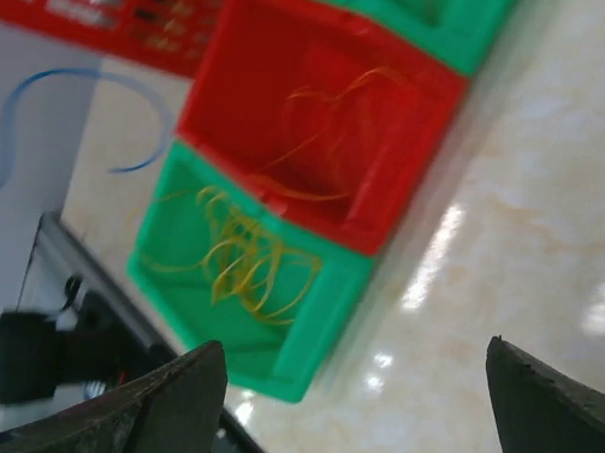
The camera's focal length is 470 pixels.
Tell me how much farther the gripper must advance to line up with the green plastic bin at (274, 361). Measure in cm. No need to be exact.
about 11 centimetres
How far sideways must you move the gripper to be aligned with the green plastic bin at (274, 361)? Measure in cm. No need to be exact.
7 centimetres to the left
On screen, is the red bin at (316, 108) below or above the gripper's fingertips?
above
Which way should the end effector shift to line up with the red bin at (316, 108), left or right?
left
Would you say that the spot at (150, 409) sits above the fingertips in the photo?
no
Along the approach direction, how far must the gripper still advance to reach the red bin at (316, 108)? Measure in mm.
about 268 millimetres
